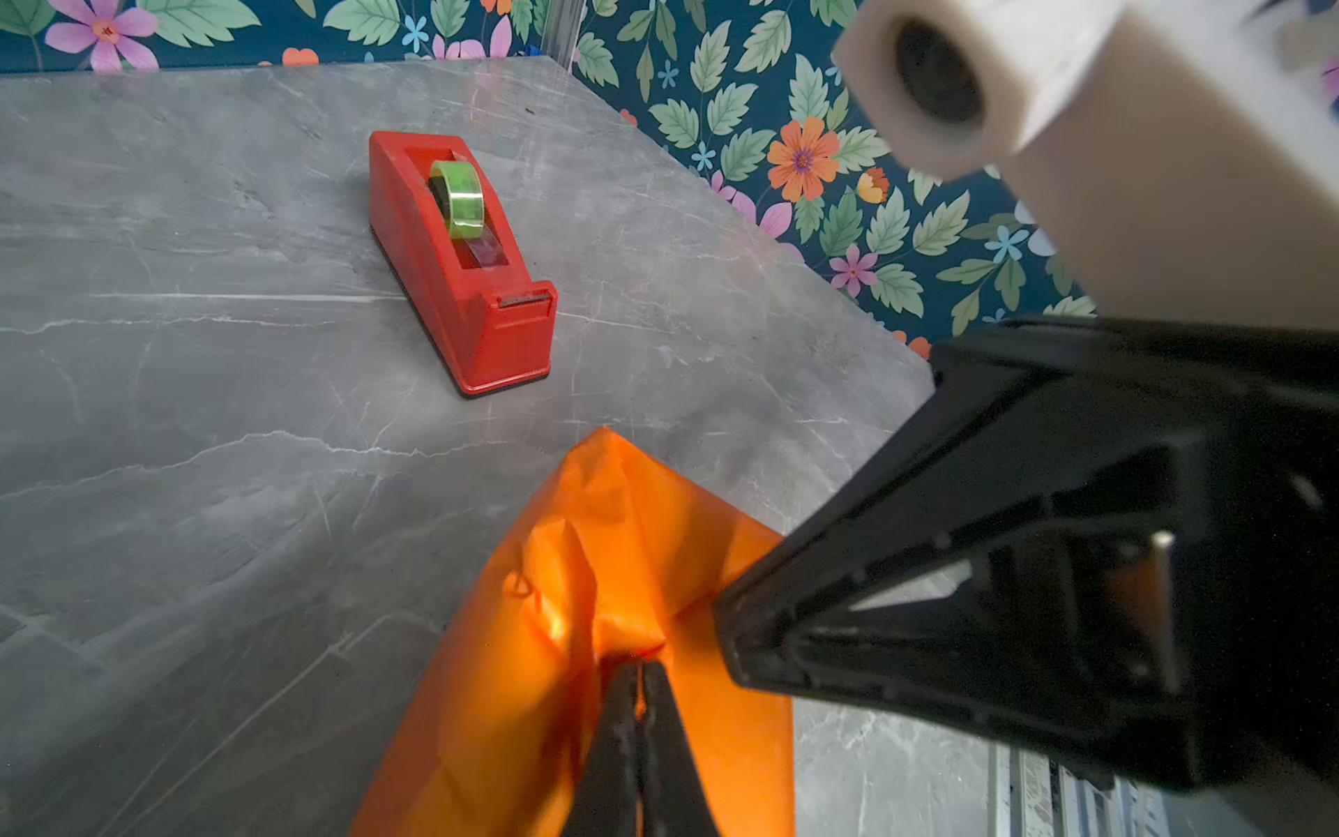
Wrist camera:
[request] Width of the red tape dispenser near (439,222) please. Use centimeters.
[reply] 7.5cm
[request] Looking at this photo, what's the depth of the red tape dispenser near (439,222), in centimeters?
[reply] 26.5cm
